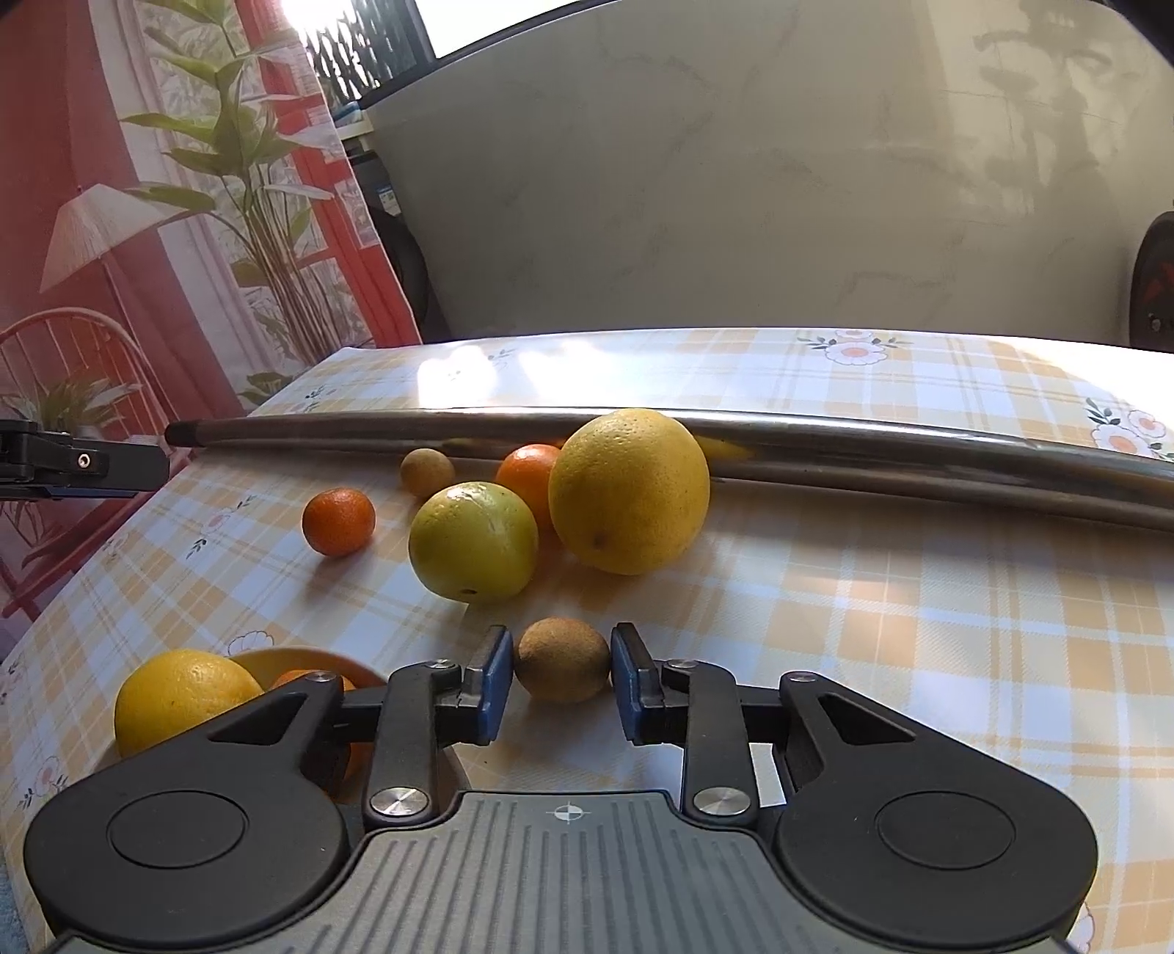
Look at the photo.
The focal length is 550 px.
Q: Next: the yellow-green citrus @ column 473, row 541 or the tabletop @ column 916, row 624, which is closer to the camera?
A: the tabletop
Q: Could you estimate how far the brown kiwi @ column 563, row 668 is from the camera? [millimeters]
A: 131 millimeters
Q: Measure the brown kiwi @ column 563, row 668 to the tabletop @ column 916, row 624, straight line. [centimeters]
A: 11.2 centimeters
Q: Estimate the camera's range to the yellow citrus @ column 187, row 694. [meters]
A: 0.137 meters
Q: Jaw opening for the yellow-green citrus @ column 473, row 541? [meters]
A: 0.049 meters
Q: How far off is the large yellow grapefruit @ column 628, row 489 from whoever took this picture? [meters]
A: 0.170 meters
